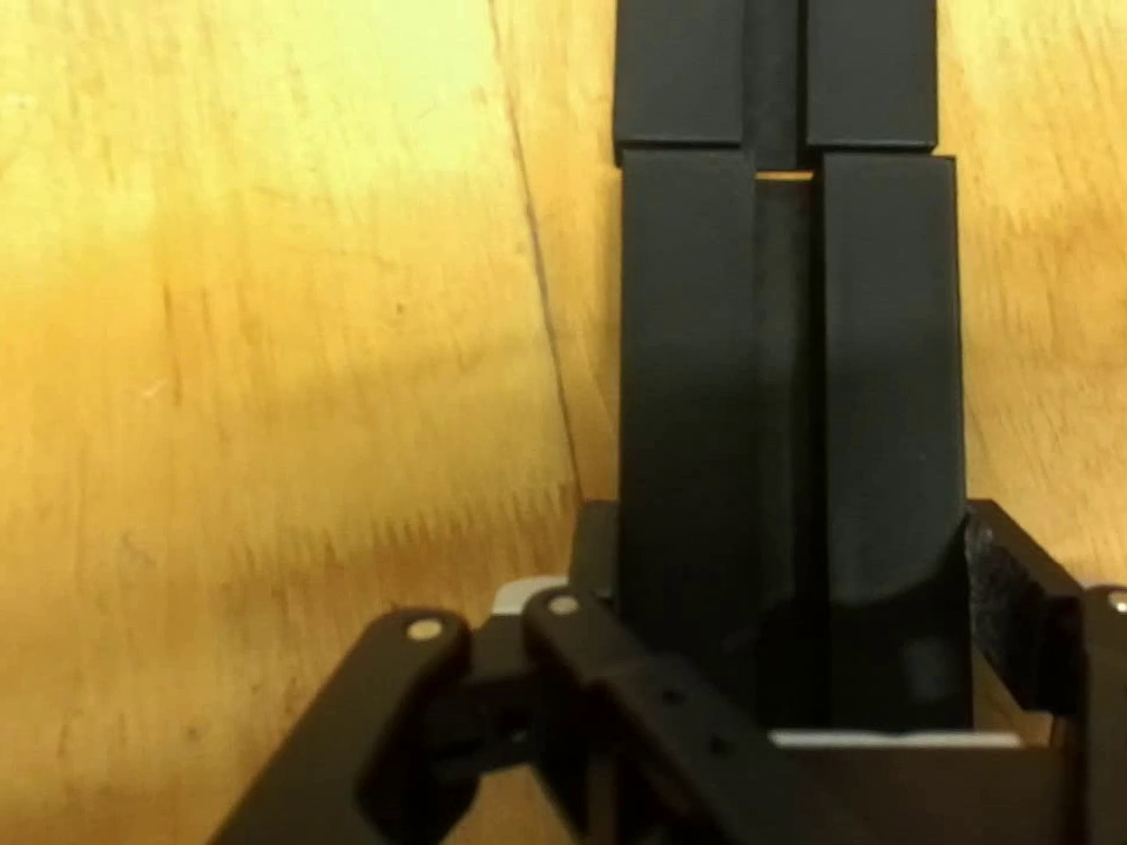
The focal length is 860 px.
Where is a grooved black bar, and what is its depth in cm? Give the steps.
Pixel: (893, 403)
Edges: (826, 442), (962, 439)
Apparent size = √((962 − 826)² + (442 − 439)²) = 136 px
True size ≈ 2.5 cm
Depth = focal length × true size ÷ apparent size = 860 × 2.5 ÷ 136 = 15.8 cm
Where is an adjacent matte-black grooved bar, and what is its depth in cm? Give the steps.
Pixel: (690, 406)
Edges: (621, 429), (756, 429)
Apparent size = 756 − 621 = 135 px
True size ≈ 2.5 cm
Depth = focal length × true size ÷ apparent size = 860 × 2.5 ÷ 135 = 15.9 cm
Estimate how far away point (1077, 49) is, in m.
0.183
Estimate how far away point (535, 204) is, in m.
0.181
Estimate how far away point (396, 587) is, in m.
0.172
